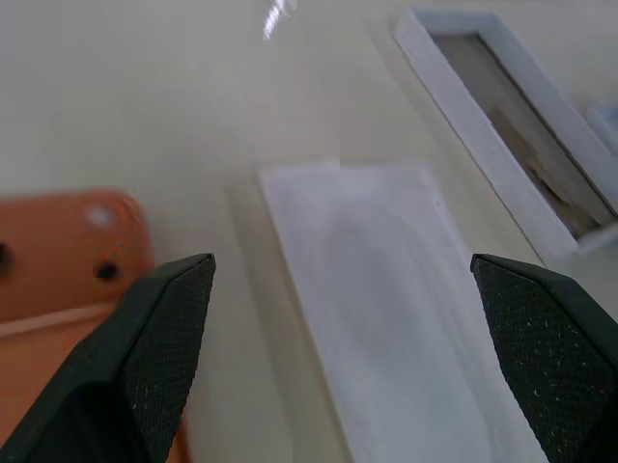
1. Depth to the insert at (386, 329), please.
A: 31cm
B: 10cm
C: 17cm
C: 17cm
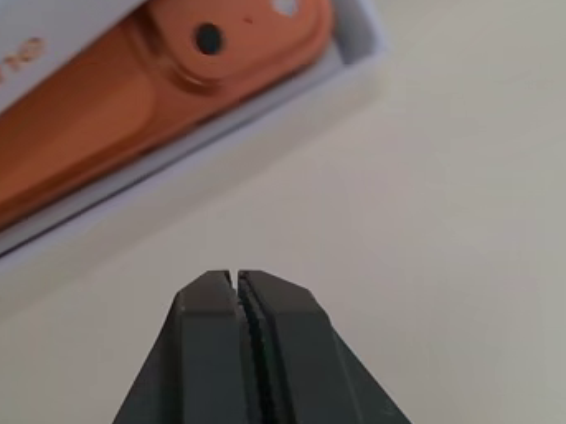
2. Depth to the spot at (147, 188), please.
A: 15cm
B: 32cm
A: 15cm
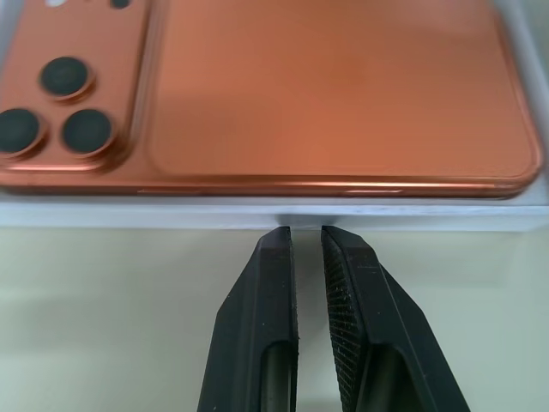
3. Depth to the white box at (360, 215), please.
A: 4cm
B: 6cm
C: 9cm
C: 9cm
